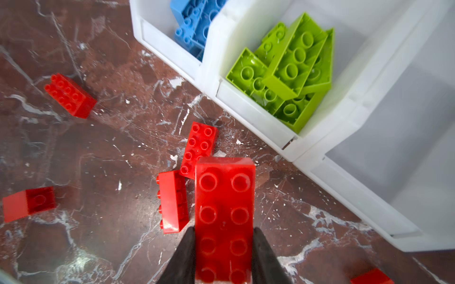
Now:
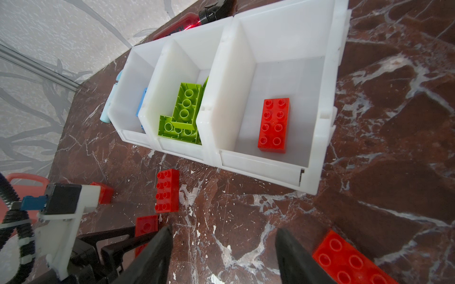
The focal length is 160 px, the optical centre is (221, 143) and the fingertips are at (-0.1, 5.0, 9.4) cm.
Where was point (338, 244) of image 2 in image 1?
out of view
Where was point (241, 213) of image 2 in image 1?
[289, 217]
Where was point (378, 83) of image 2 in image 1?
out of view
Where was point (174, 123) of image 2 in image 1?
[274, 80]
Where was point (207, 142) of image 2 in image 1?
[319, 142]
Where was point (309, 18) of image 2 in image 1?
out of view
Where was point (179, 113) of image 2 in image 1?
[285, 66]
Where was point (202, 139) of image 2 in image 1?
[314, 133]
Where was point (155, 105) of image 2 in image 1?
[246, 25]
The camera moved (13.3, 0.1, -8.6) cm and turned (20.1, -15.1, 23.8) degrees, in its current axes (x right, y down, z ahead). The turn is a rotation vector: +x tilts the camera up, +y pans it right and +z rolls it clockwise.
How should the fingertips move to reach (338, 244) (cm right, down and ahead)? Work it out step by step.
Same point in image 1: out of view, so can't triangulate
Depth by eye ≈ 14.3 cm
Right of the camera ≈ 10.4 cm
Down from the camera ≈ 8.5 cm
From the fingertips = (right, down, depth) - fingertips = (10.4, 8.5, 14.3) - (-0.1, 5.0, 9.4) = (10.5, 3.5, 4.9) cm
Would closing now pinch that exact spot? no
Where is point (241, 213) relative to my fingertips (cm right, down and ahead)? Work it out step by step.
Same point in image 1: (289, 217)
Lens distortion: small
With the camera's turn undone = (289, 217) rotated by (-20.1, 15.1, -23.8) degrees = (430, 262)
Parallax in x = 430 - 241 = 189 px
Pixels from centre = 430 - 221 = 209 px
Depth = (focal length · move right - pixels from centre · move ahead) / parallax = (160 · 13.3 - 209 · (-8.6)) / 189 = (2128 - (-1797.4)) / 189 = 3925.4 / 189 = 20.8 cm
Right of the camera ≈ 2.5 cm
Down from the camera ≈ 8.5 cm
From the fingertips = (right, down, depth) - fingertips = (2.5, 8.5, 20.8) - (-0.1, 5.0, 9.4) = (2.6, 3.5, 11.4) cm
Would closing now pinch that exact spot? no
